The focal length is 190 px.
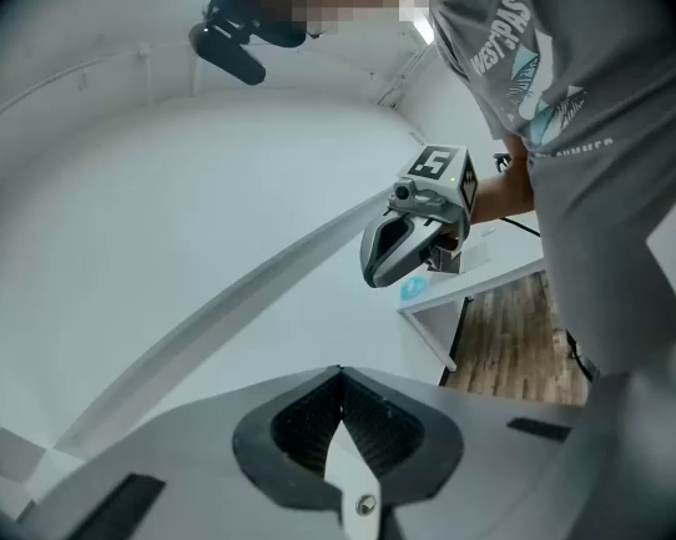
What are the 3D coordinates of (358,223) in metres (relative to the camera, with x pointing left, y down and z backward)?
(-0.155, -0.351, -1.396)

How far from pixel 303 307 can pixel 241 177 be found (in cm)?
75.9

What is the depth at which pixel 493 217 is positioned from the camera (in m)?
0.247

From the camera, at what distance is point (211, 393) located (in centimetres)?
62.3

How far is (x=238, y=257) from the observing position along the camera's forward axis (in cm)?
73.2

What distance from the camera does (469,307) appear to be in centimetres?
166.7

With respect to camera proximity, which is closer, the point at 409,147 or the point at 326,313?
the point at 326,313

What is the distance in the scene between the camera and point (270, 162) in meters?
1.012

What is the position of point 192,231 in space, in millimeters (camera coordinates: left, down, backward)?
(591, -158, -651)

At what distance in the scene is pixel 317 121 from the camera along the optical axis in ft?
4.923

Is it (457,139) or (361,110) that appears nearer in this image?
(361,110)

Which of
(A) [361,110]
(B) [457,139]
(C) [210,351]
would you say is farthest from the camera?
(B) [457,139]

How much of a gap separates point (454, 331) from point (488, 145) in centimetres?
351.7

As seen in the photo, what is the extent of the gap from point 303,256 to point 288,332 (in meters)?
0.435

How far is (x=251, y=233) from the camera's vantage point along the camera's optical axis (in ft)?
2.595

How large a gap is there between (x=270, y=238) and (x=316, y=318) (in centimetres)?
46.5

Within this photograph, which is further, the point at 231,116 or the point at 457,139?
the point at 457,139

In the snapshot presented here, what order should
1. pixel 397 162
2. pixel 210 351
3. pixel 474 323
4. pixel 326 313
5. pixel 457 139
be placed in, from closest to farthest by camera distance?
pixel 210 351 < pixel 326 313 < pixel 474 323 < pixel 397 162 < pixel 457 139

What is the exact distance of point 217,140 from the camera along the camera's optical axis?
0.897m

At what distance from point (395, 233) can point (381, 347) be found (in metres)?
0.996

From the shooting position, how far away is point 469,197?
0.187m

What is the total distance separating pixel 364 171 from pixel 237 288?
4.312ft

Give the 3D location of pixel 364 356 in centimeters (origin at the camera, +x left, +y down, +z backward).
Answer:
(-15.0, 48.6, -99.8)
